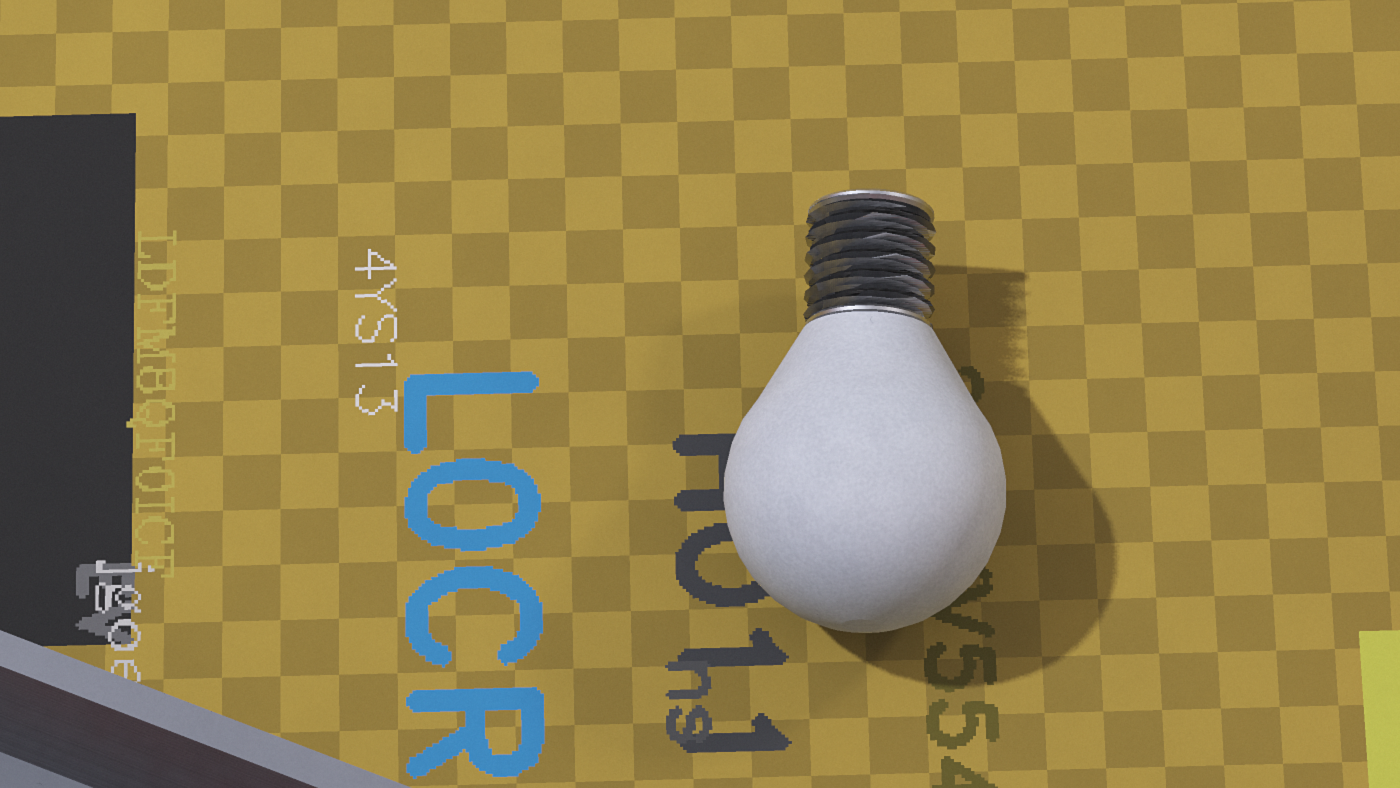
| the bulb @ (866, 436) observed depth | 42 inches. |
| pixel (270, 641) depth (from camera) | 43 inches. |
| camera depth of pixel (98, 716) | 41 inches. |
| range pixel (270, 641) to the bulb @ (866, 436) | 5 inches. |
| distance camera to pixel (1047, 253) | 44 inches. |
